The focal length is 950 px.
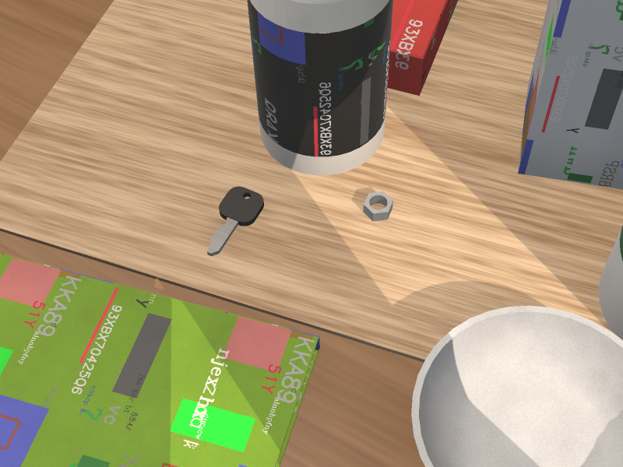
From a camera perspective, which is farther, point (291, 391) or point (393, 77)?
point (393, 77)

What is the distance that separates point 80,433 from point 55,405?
18 mm

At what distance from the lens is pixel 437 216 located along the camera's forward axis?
0.469 metres

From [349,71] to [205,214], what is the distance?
105 millimetres

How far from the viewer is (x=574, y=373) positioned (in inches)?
16.12

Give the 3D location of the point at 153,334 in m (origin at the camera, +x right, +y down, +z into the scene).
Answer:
(-0.071, 0.045, 0.423)

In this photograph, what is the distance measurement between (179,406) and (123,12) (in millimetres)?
261

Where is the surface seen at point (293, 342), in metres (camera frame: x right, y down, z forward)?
(-0.008, 0.049, 0.420)

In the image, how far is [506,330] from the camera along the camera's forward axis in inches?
16.18

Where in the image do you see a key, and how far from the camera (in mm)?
[235,215], 467 mm

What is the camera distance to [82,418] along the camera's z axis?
1.316 ft

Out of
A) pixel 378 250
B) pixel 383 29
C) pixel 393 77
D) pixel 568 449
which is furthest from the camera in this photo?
pixel 393 77

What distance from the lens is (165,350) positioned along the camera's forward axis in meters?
0.419

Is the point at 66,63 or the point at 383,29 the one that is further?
the point at 66,63

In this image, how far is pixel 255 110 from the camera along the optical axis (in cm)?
51.1

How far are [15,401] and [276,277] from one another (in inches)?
5.09

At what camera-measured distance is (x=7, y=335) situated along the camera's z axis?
0.424m

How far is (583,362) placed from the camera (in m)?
0.408
